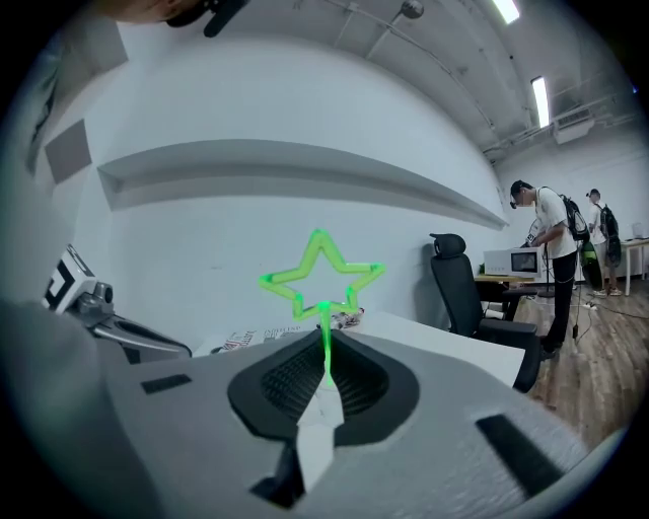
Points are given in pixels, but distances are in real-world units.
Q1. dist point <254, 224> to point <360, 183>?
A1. 597mm

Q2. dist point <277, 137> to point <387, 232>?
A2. 711mm

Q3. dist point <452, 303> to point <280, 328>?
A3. 862mm

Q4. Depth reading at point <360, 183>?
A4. 798mm

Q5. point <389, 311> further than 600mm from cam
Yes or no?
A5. yes

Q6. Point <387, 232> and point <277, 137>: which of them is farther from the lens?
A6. point <387, 232>

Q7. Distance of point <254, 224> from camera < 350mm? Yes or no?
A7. no

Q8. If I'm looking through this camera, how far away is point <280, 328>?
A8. 532mm

